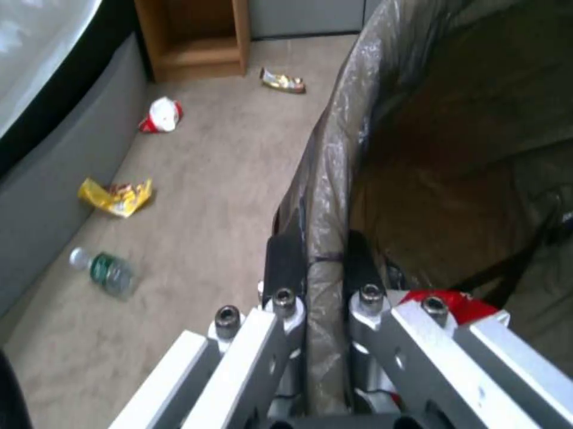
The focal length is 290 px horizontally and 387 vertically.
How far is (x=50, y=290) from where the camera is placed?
663 mm

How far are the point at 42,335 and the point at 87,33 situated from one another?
0.624 meters

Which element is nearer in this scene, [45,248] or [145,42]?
[45,248]

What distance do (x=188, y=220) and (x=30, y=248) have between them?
1.121 ft

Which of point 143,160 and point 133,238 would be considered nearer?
point 133,238

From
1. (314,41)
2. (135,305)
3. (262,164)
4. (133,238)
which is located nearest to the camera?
(135,305)

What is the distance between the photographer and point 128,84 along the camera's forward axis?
3.299ft

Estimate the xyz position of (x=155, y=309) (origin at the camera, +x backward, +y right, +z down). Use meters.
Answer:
(-0.618, -0.275, 0.145)

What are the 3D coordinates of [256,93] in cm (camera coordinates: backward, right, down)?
(-115.6, -11.6, -36.8)

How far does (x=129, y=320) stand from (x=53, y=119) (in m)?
0.446

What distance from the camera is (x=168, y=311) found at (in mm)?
610

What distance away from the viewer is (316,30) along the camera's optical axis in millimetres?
1443

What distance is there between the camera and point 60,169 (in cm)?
70.6

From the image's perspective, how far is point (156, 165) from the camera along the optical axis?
93.9cm

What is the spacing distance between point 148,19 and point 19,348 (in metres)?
0.958

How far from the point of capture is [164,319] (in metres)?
0.601

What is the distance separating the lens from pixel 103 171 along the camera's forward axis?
2.795 feet

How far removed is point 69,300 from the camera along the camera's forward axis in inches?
25.34

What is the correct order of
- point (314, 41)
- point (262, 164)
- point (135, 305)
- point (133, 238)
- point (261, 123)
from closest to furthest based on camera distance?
1. point (135, 305)
2. point (133, 238)
3. point (262, 164)
4. point (261, 123)
5. point (314, 41)

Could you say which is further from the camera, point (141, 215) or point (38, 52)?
point (141, 215)

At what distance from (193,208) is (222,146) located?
0.770 ft

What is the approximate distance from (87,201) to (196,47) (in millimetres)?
743

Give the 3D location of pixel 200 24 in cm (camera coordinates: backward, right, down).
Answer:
(-139.6, -40.7, -69.7)
